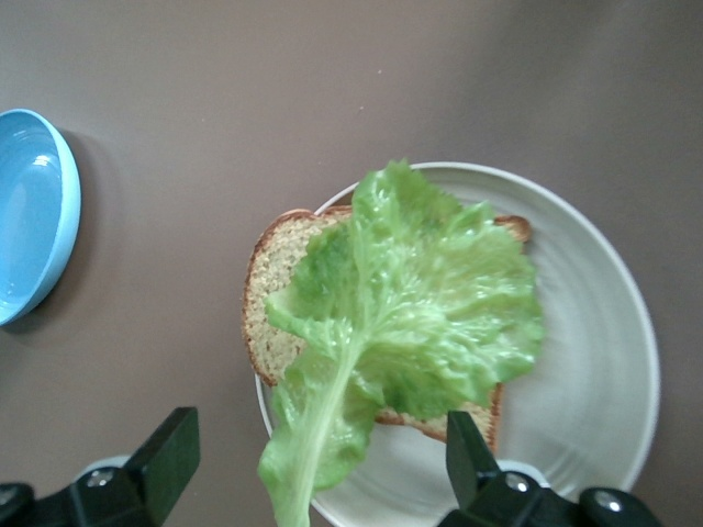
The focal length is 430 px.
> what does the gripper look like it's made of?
it looks like black plastic or metal with shiny metal screws.
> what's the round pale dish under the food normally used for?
serving food
> Depth estimate for the plate at (x=593, y=374), please. Answer in metres. Roughly is fine.
about 0.20 metres
> Distance to pixel (x=233, y=374) exceeds distance to the lettuce at (x=428, y=298) by how much? Answer in metres. Roughly is fine.
about 0.09 metres
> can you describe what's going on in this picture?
a leaf of lettuce is lying on a slice of bread, which sits on a pale round plate. there's a blue bowl off to the left on a plain brownish surface. two black gripper fingers poke in from the bottom edge.
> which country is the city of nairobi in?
kenya
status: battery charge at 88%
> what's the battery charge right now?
the battery charge is at 88%.
